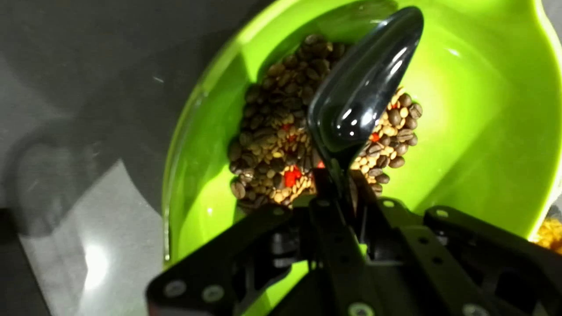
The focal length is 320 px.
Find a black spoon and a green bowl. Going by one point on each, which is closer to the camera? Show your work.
Black spoon: pixel (366, 81), depth ≈ 13.5 cm
Green bowl: pixel (474, 87), depth ≈ 17.2 cm
Compare the depths: 13.5 < 17.2
Answer: black spoon
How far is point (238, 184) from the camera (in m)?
0.191
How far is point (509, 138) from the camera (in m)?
0.169
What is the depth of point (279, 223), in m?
0.113
